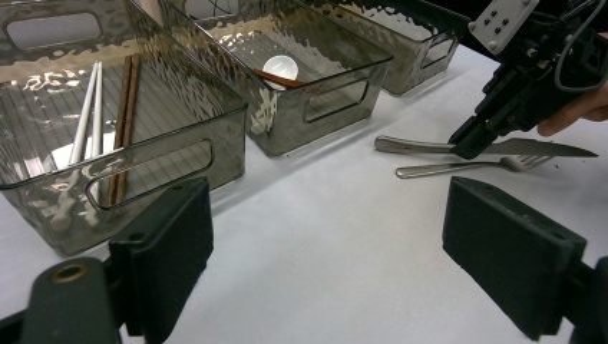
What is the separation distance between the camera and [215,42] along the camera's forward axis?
11.77 inches

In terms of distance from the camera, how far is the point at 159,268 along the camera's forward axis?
6.5 cm

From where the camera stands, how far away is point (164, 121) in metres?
0.319

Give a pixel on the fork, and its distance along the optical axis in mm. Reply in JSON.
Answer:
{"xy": [461, 168], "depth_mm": 330}

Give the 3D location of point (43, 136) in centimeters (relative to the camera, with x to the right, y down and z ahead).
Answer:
(-23.9, -3.3, 28.4)

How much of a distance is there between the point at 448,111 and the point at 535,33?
0.568 ft

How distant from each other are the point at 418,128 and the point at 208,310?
0.981 ft

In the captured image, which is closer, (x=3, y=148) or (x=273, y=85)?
(x=3, y=148)

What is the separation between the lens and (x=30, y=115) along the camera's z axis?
302mm

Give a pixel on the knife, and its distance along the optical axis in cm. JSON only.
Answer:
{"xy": [532, 148], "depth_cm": 32.4}

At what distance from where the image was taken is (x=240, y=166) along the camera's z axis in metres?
0.272

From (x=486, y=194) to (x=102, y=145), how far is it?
312 mm

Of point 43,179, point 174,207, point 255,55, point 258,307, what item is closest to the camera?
point 174,207

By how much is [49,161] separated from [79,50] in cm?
16.8

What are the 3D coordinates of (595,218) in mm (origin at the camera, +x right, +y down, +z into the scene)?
(290, 46, 307)

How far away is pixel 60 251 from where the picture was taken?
20.6 cm

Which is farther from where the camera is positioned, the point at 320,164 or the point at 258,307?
the point at 320,164

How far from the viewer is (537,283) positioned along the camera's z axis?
0.215 ft

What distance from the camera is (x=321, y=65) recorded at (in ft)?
1.367
